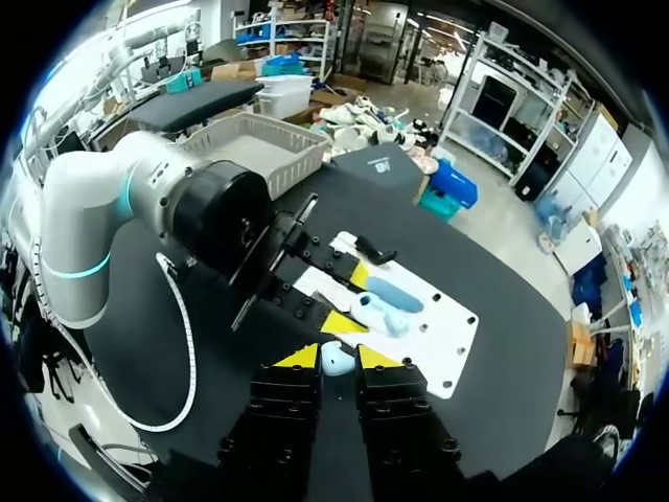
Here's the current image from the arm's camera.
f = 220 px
**Question:** In terms of distance from the camera, does pixel [332, 170] exceed pixel [340, 88]? Yes or no?
**Answer:** No

**Question:** Could you estimate how far pixel [431, 114] is from the camera? Spell it out.
**Answer:** Three hundred centimetres

**Question:** For this image, determine the depth of pixel [498, 211]. Spell it out.
**Answer:** One hundred eighty-three centimetres

**Question:** Which has more distance from the camera: pixel [205, 283] or pixel [458, 190]?
**Answer:** Pixel [458, 190]

**Question:** From where this photo was taken, how far away is pixel [314, 84]? Spell it out.
**Answer:** Two hundred forty centimetres

**Question:** dist pixel [431, 114] to pixel [458, 190]? Spell it out.
**Answer:** Two hundred ninety-six centimetres

